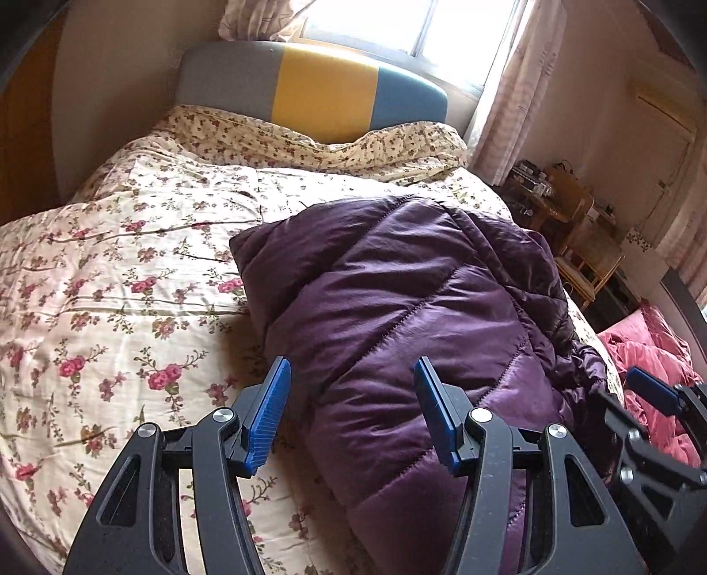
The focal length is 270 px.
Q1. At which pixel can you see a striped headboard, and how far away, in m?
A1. [318, 89], 0.78 m

